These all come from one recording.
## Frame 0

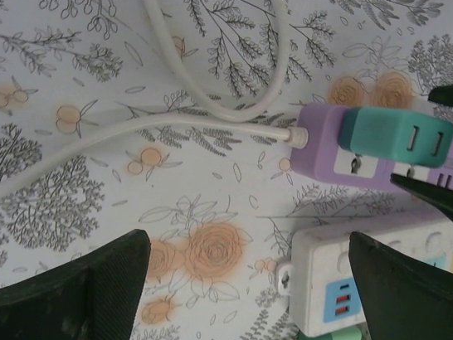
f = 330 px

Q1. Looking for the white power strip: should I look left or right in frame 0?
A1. Right.

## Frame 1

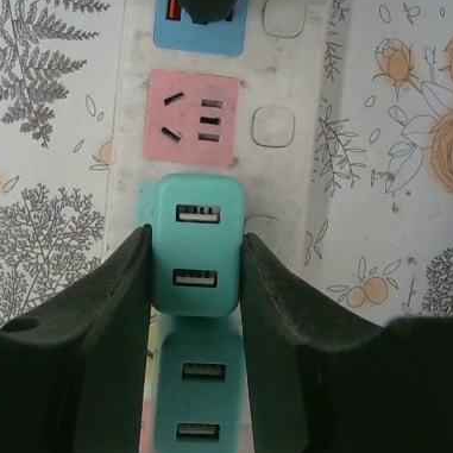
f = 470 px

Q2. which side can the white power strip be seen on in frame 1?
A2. Right.

